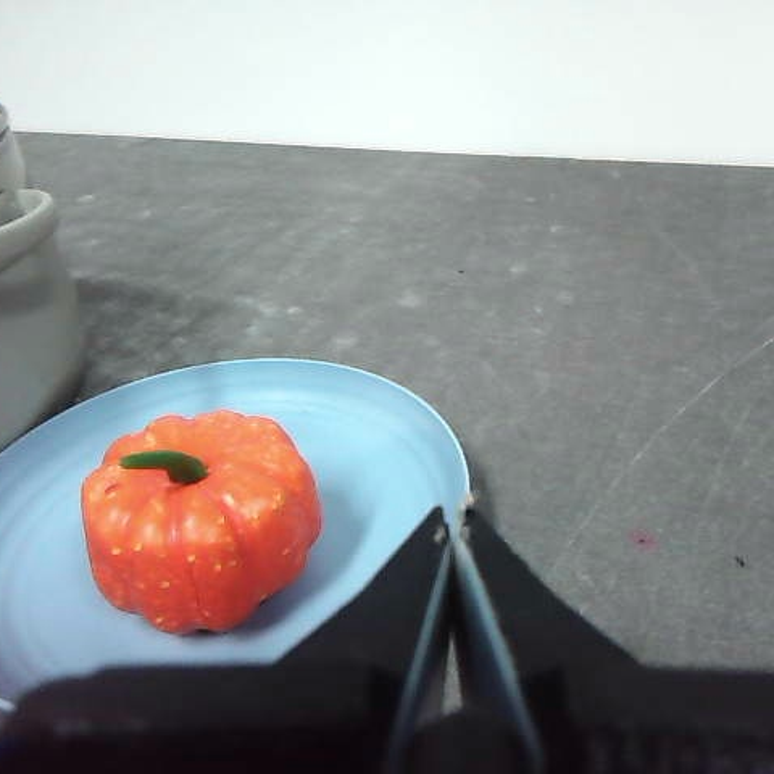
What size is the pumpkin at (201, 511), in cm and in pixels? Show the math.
Real size ≈ 7.6 cm
Edges: (192, 417), (213, 630)
Size in pixels = √((213 − 192)² + (630 − 417)²) = 214 px
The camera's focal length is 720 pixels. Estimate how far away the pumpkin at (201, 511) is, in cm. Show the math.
Depth = focal length × real size ÷ size in pixels = 720 × 7.6 ÷ 214 = 25.6 cm
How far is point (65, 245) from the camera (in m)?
0.565
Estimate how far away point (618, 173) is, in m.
0.693
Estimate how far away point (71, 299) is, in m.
0.354
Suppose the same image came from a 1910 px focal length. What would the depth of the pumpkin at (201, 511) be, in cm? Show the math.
Depth = focal length × real size ÷ size in pixels = 1910 × 7.6 ÷ 214 = 67.8 cm
